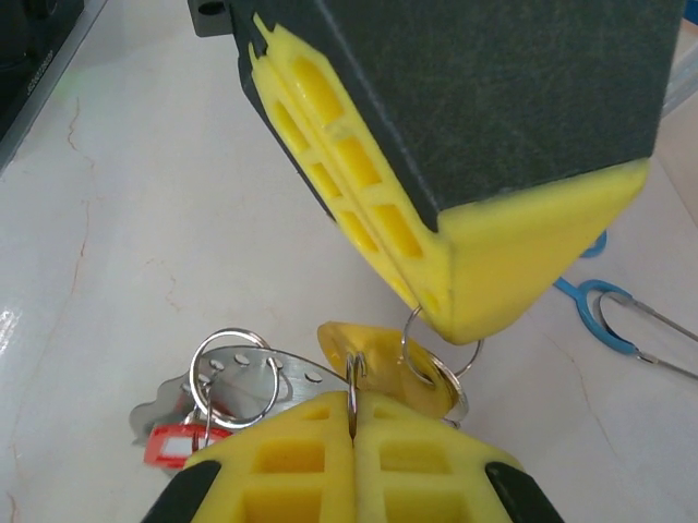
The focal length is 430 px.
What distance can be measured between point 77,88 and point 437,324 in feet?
1.09

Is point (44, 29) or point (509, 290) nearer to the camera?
point (509, 290)

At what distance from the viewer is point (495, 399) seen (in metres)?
0.29

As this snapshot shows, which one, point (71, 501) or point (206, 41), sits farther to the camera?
point (206, 41)

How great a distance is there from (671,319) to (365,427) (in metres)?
0.47

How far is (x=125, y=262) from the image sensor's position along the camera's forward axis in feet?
0.80

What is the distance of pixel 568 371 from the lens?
33.0cm

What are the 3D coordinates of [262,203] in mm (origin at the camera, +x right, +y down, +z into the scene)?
(-60, -41, 304)

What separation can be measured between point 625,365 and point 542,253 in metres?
0.37

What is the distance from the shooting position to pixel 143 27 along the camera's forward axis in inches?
13.90

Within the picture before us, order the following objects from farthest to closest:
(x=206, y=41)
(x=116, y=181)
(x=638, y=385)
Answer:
(x=206, y=41), (x=638, y=385), (x=116, y=181)

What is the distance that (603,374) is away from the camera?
34.2cm

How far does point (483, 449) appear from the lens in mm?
67

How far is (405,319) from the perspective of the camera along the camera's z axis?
29.7 centimetres

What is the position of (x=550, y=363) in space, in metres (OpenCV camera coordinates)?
(0.156, 0.078, 0.326)

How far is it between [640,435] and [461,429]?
0.534 ft

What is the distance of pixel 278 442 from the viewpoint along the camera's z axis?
0.07 meters
